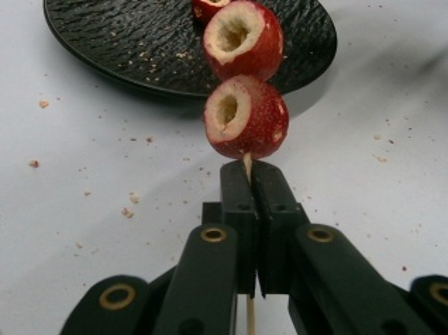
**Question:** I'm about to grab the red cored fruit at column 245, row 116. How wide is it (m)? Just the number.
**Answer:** 0.027

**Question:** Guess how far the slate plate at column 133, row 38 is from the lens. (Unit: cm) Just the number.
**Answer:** 20.3

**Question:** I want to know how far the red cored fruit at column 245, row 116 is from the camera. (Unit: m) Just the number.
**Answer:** 0.087

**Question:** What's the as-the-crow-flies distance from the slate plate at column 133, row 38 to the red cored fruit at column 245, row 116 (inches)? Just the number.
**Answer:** 5.9

